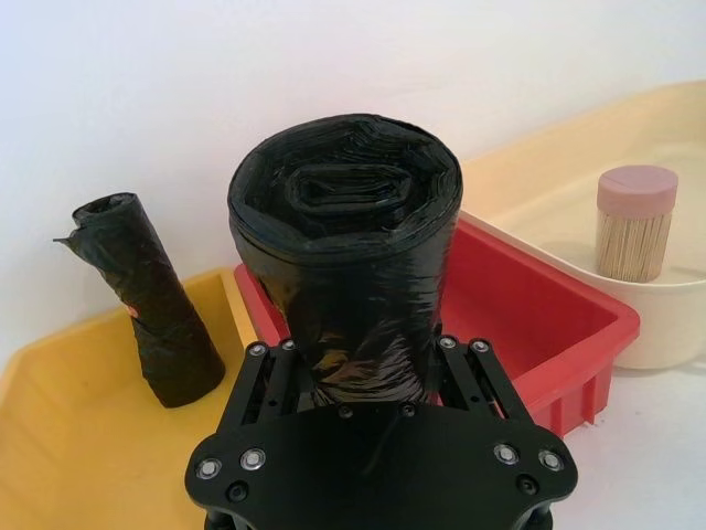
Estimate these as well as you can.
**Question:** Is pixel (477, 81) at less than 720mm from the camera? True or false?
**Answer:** True

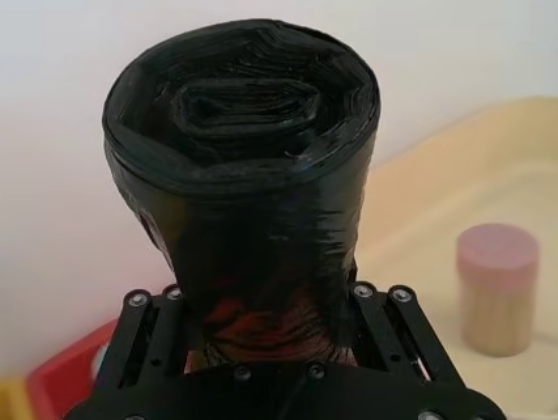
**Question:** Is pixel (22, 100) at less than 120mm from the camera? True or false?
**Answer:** False

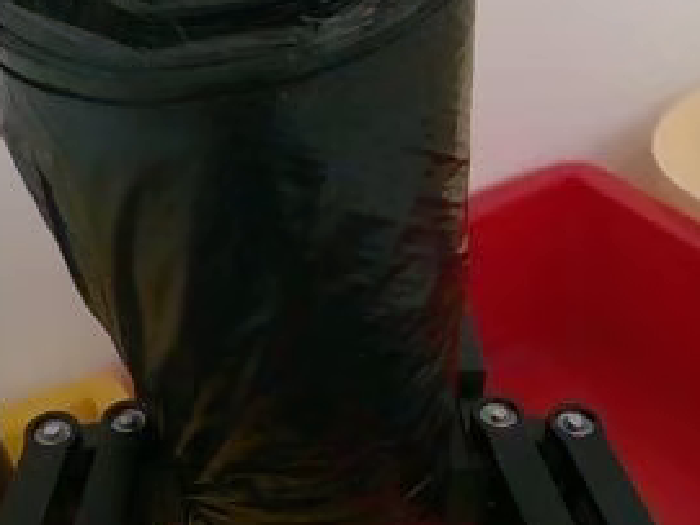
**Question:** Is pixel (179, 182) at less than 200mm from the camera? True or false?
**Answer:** True

